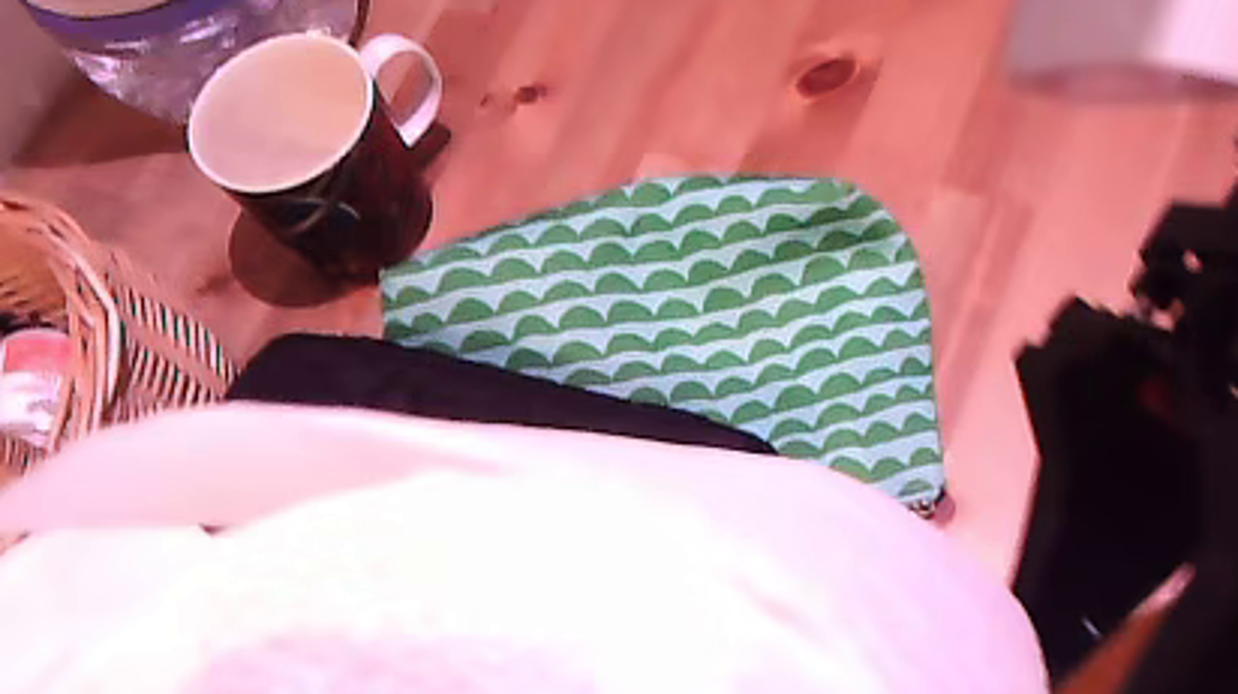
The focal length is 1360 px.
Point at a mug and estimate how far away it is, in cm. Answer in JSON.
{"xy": [295, 130], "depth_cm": 60.0}
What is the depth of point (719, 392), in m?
0.566
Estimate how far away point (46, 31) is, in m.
0.635
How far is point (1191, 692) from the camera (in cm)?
24.8
